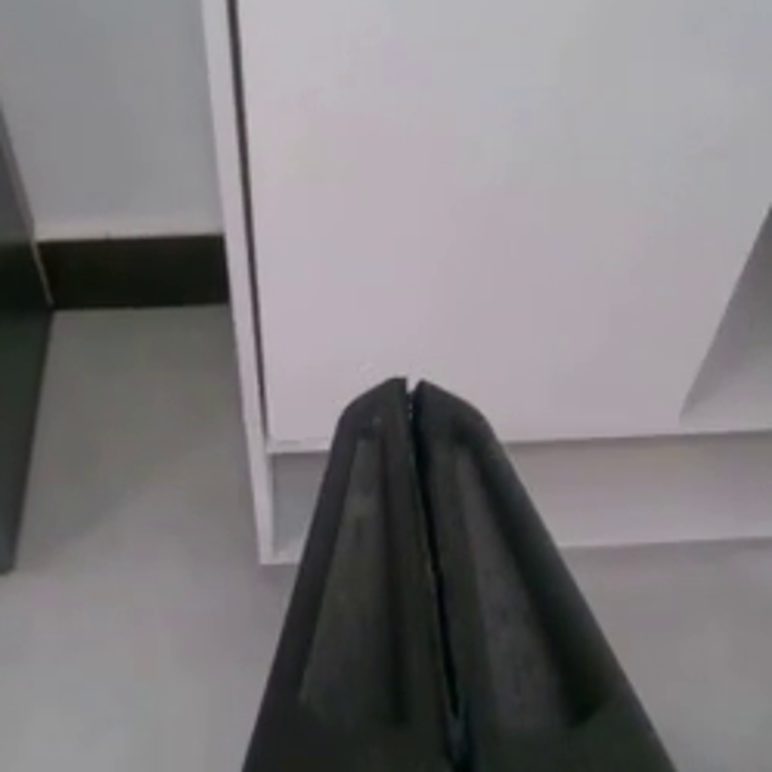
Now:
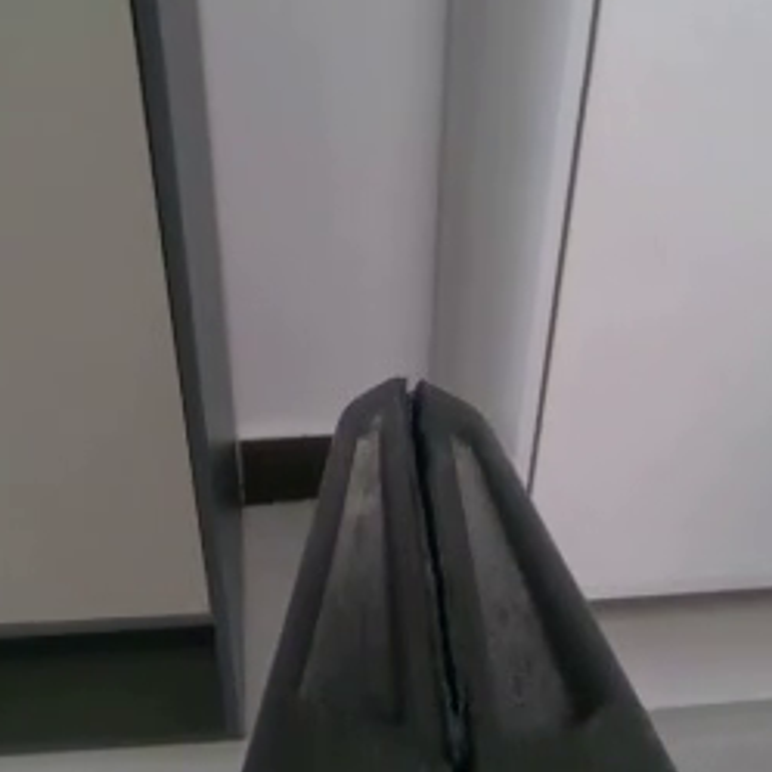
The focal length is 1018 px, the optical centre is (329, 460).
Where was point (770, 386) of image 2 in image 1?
[530, 222]
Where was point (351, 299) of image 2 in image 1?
[138, 83]
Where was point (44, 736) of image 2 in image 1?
out of view
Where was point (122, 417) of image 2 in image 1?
out of view
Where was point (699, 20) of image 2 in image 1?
out of view
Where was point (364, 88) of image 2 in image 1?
out of view
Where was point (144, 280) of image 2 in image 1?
out of view
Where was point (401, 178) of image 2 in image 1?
out of view
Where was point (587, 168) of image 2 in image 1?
out of view
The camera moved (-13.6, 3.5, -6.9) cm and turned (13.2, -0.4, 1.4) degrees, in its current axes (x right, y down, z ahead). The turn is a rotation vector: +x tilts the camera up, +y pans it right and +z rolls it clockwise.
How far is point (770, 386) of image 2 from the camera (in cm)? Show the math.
In image 1: (530, 222)
Lens distortion: small
With the camera's turn undone = (530, 222) rotated by (-13.2, 0.4, -1.4) degrees = (529, 456)
Parallax in x = 529 - 770 = -241 px
Pixels from centre = 529 - 329 = 200 px
Depth = (focal length * move right - pixels from centre * move ahead) / parallax = (1018 * (-13.6) - 200 * (-6.9)) / (-241) = (-13844.8 - (-1380)) / (-241) = -12464.8 / (-241) = 51.7 cm
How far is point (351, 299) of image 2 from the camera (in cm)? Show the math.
In image 1: (138, 83)
Lens distortion: small
With the camera's turn undone = (138, 83) rotated by (-13.2, 0.4, -1.4) degrees = (150, 337)
Parallax in x = 150 - 351 = -201 px
Pixels from centre = 150 - 329 = -179 px
Depth = (focal length * move right - pixels from centre * move ahead) / parallax = (1018 * (-13.6) - (-179) * (-6.9)) / (-201) = (-13844.8 - 1235.1) / (-201) = -15079.9 / (-201) = 75.0 cm
